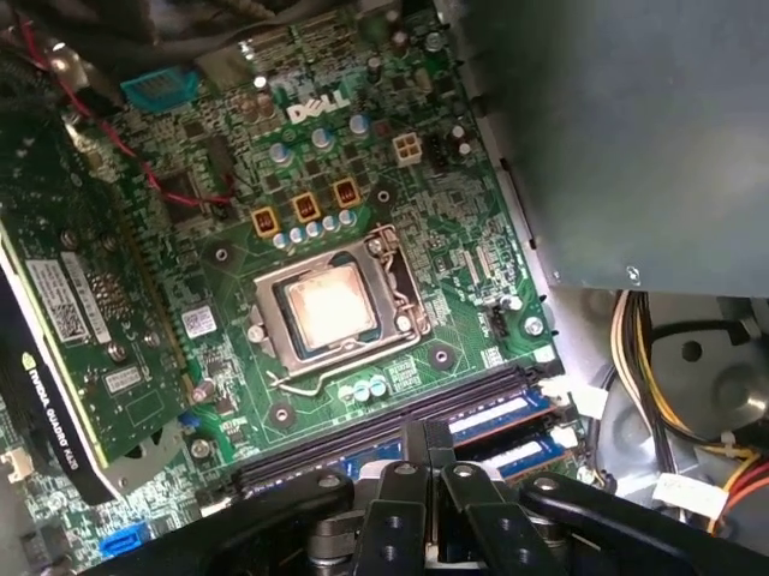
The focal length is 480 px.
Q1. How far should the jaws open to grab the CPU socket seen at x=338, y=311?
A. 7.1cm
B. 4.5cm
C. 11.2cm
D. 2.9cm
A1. A. 7.1cm

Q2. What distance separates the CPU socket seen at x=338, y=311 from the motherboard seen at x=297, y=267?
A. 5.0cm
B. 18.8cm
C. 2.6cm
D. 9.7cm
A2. C. 2.6cm

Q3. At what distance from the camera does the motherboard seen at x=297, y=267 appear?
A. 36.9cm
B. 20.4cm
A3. B. 20.4cm

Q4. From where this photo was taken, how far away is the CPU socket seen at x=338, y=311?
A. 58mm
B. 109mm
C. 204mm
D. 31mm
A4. C. 204mm

